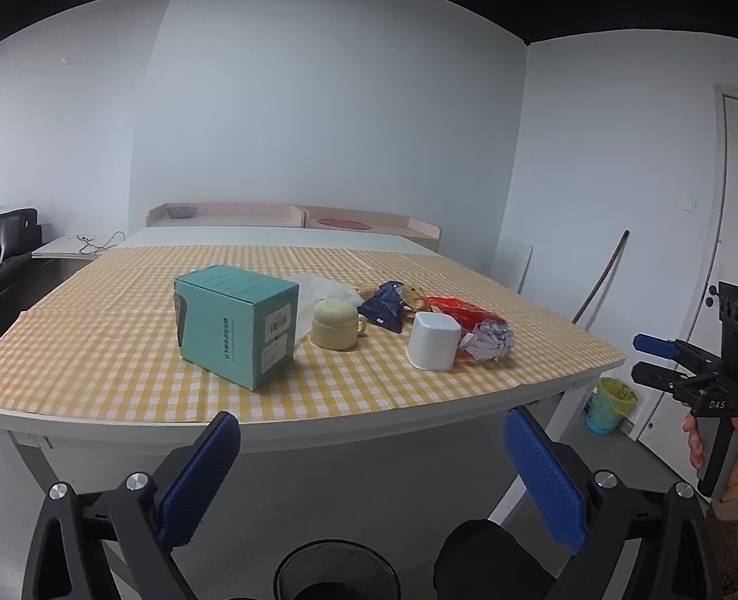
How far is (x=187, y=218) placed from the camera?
5.041ft

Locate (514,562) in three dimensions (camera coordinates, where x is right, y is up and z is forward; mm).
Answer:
(221, -395, 340)

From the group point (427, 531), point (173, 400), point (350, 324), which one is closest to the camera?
point (173, 400)

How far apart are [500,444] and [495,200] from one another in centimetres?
176.0

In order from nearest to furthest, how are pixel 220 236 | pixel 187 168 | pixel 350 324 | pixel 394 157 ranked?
pixel 350 324
pixel 220 236
pixel 187 168
pixel 394 157

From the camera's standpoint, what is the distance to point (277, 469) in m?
1.030

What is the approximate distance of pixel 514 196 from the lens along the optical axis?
88.32 inches

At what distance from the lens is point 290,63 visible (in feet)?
4.978

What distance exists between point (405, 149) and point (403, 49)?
28.73 inches

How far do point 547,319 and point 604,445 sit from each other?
119.1 centimetres

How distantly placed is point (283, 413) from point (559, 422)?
0.640 meters

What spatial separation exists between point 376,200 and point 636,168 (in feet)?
5.403

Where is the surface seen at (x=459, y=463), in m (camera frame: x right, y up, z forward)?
(0.367, -0.657, 1.166)

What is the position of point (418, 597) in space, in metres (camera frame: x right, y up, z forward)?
(0.136, -0.822, 0.621)

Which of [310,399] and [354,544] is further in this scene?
[354,544]

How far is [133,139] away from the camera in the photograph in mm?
1357

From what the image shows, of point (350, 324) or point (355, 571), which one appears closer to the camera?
point (350, 324)

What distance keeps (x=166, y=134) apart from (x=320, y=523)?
2.016m

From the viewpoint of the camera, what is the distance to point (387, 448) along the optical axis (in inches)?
47.92

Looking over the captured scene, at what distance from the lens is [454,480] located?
108.2cm

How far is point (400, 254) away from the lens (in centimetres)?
111.4

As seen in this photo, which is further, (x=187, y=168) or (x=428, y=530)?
(x=187, y=168)

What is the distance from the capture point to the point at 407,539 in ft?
2.685
